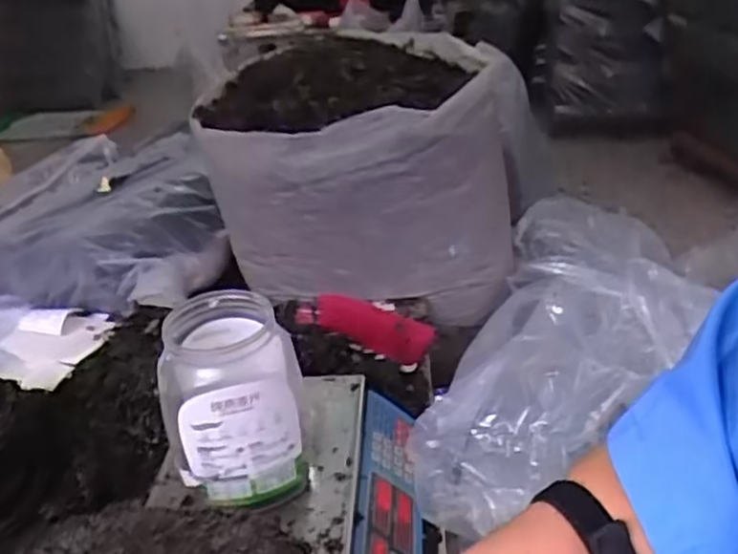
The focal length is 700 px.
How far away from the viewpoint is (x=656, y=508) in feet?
1.11

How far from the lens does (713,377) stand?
35.6 cm

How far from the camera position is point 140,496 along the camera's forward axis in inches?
35.74

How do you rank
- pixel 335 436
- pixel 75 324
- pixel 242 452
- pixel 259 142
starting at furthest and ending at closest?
pixel 75 324, pixel 259 142, pixel 335 436, pixel 242 452

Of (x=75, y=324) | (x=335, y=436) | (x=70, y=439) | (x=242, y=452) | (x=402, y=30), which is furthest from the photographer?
(x=402, y=30)

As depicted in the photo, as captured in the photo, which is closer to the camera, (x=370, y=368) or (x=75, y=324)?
(x=370, y=368)

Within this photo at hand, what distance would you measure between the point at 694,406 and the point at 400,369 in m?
0.70

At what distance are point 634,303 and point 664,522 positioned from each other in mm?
983

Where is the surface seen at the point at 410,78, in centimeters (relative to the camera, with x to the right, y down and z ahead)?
(7.5, -35.9, 126.1)

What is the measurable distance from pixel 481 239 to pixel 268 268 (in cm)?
41.9

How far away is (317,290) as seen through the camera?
1243mm

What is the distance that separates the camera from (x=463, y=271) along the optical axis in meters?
1.26

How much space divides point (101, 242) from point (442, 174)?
602mm

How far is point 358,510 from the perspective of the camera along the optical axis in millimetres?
755

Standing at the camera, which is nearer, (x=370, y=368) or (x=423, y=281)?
(x=370, y=368)

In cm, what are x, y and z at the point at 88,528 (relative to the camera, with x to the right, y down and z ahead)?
(-20.4, 18.4, 50.8)

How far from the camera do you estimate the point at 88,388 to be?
1.00m

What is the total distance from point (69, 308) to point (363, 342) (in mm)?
520

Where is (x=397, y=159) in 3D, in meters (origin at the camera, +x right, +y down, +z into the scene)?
(0.043, -0.180, 1.073)

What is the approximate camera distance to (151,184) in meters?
1.36

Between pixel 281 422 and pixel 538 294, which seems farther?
pixel 538 294

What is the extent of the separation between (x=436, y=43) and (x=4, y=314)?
3.079 ft

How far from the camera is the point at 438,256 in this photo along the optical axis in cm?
120.8
